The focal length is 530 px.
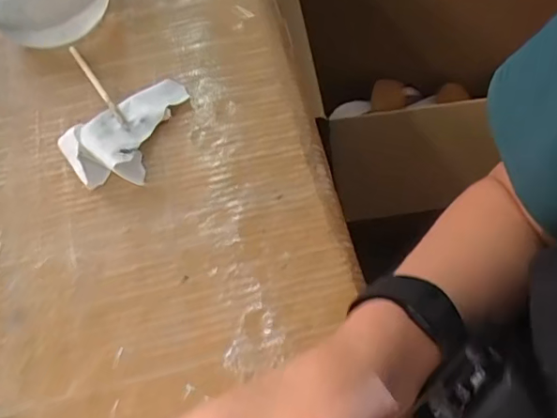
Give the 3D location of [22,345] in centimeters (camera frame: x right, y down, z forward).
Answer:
(-16.7, 8.9, 35.3)

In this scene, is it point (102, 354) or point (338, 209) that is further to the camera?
point (338, 209)

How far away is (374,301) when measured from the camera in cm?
24.1

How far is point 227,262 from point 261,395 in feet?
0.64

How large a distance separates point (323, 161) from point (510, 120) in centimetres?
16.4

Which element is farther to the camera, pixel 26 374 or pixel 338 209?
pixel 338 209

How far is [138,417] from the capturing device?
33.1 cm

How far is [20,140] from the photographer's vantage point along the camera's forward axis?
42.7 centimetres

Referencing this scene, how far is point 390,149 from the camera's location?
718 millimetres

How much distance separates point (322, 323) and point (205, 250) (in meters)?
0.10

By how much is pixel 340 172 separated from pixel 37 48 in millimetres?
417

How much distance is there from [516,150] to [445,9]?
87.6 cm

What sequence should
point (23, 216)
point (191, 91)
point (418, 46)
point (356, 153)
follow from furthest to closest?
point (418, 46) > point (356, 153) > point (191, 91) > point (23, 216)

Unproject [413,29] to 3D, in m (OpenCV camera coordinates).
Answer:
(0.277, -0.369, 1.087)

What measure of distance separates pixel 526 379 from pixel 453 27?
1026mm

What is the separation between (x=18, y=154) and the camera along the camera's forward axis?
0.42 metres

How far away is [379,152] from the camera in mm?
723

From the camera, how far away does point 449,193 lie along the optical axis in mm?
741

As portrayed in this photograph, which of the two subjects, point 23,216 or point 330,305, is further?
point 23,216

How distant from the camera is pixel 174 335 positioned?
353 mm

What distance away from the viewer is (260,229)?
15.38 inches

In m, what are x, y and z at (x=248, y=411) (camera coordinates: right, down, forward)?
(-0.010, 0.069, 0.183)

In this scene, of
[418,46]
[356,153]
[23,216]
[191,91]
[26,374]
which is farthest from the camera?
[418,46]
